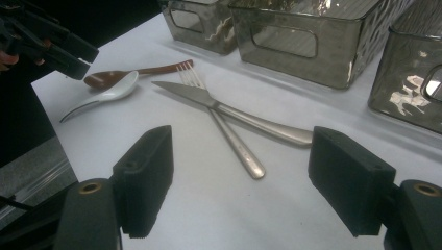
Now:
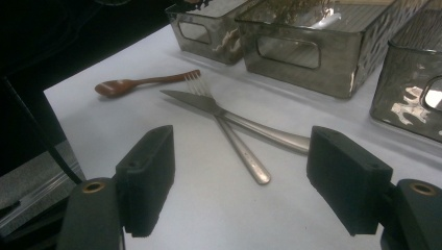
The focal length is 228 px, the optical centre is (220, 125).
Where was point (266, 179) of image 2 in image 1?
[261, 173]
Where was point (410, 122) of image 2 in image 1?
[409, 113]
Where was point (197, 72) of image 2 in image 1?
[190, 62]
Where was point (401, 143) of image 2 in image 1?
[400, 134]
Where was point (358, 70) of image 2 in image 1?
[356, 59]
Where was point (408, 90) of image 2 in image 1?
[408, 79]
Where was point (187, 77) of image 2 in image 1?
[179, 68]
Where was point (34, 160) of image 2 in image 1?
[28, 154]
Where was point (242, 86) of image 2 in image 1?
[236, 77]
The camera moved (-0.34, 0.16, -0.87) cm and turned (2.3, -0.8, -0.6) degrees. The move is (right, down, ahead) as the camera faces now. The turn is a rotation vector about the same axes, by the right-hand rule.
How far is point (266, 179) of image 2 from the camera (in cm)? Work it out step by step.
In image 1: (261, 173)
Lens distortion: small
Corrected for the turn = (261, 173) rotated by (-2.3, 0.8, 0.6) degrees = (264, 183)
Parallax in y = 183 − 179 = 4 px, too small to triangulate
Depth by eye ≈ 20.0 cm
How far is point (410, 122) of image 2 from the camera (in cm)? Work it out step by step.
In image 1: (409, 113)
Lens distortion: small
Corrected for the turn = (409, 113) rotated by (-2.3, 0.8, 0.6) degrees = (414, 124)
Parallax in x = 414 − 410 = 4 px, too small to triangulate
Depth by eye ≈ 19.2 cm
